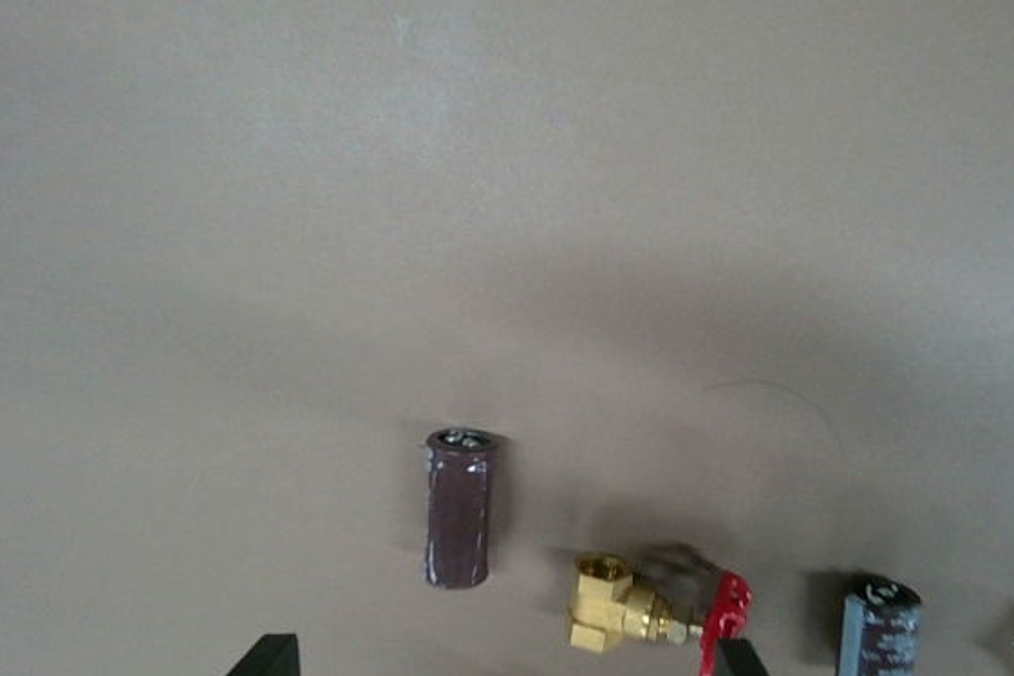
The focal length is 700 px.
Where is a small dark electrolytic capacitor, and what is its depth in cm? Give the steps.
Location: (461, 456)
Edge pixels: (458, 588), (463, 429)
Apparent size = sqrt((463 - 458)^2 + (588 - 429)^2) = 159 px
Real size: about 6.6 cm
Distance = focal length * real size / apparent size = 700 * 6.6 / 159 = 29.1 cm
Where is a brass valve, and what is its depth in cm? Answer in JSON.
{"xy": [613, 610], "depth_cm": 29.1}
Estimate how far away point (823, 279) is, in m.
0.275
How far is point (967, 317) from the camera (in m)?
0.275
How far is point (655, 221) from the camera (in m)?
0.274
